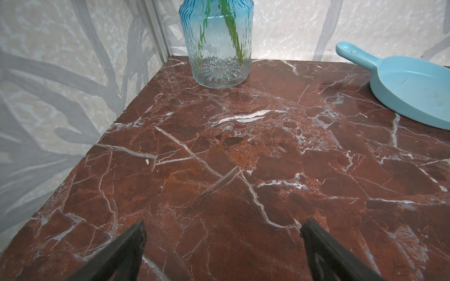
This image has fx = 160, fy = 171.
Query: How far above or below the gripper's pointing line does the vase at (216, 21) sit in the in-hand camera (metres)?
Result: 0.131 up
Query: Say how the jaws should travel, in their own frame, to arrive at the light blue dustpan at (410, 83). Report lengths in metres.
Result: 0.319 right; 0.047 up; 0.218 forward
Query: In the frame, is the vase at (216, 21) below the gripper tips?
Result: no
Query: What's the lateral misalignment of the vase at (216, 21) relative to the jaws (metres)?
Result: 0.012 left
